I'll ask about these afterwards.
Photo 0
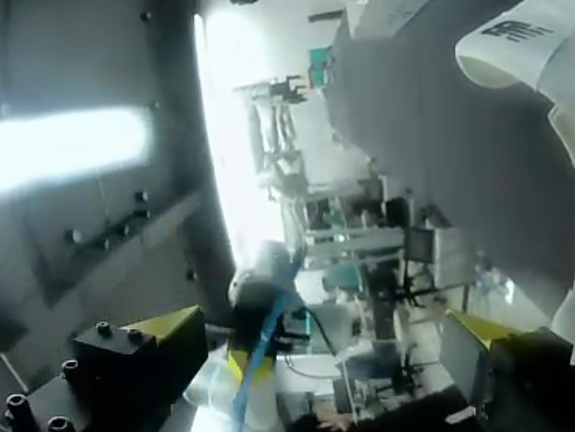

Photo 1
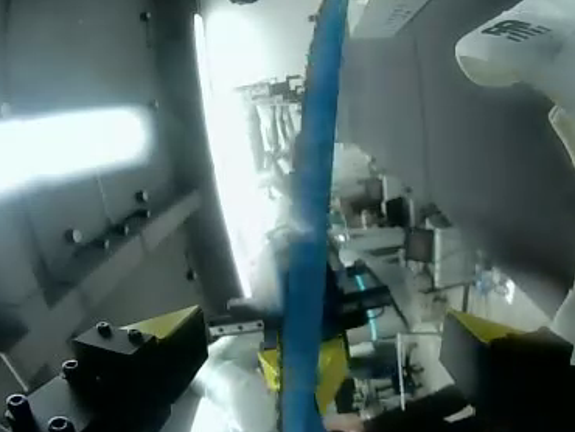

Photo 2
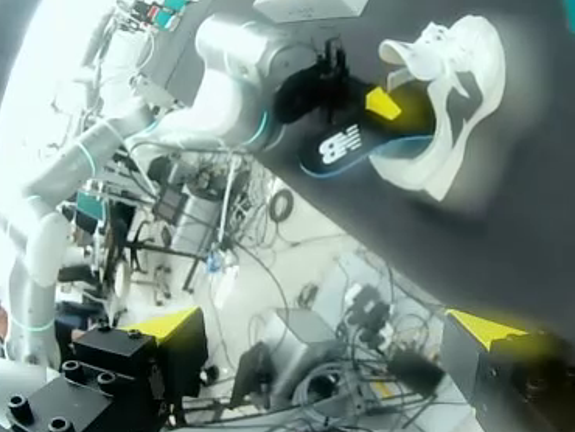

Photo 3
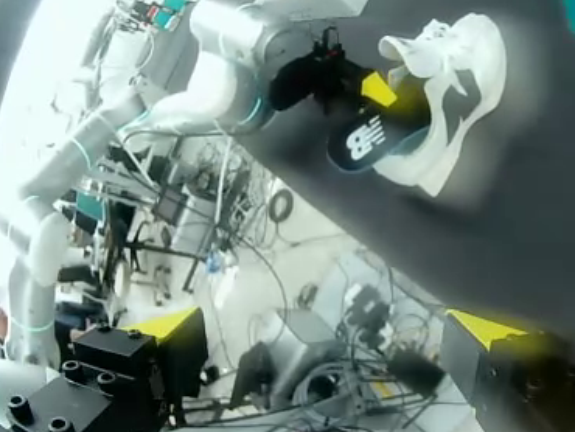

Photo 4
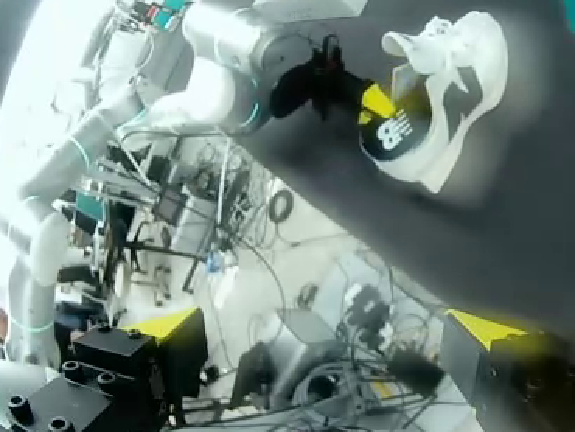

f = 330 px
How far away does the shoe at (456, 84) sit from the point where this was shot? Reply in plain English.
It's about 0.34 metres away.
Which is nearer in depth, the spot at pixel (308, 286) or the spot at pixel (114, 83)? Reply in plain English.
Closer: the spot at pixel (308, 286)
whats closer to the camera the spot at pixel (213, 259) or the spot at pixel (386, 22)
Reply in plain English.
The spot at pixel (386, 22) is closest.
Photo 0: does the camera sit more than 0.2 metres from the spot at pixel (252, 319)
Yes
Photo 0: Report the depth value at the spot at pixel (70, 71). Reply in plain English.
I'd estimate 2.31 metres.
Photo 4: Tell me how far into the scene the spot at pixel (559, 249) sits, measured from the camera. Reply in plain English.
Around 0.27 metres.
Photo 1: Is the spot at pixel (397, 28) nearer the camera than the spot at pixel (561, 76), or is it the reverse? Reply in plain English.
Should be the spot at pixel (561, 76).
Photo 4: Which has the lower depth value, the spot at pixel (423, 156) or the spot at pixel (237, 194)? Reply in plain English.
The spot at pixel (423, 156) is nearer the lens.
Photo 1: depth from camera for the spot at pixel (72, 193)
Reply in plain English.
About 2.37 metres from the camera.
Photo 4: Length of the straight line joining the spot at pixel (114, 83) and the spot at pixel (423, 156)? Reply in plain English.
~4.54 metres
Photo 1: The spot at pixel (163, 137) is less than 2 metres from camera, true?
No
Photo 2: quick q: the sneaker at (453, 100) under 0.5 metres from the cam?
Yes
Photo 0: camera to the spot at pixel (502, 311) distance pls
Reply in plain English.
The spot at pixel (502, 311) sits about 1.59 metres away.
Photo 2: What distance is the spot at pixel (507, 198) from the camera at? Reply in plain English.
The spot at pixel (507, 198) sits about 0.33 metres away.
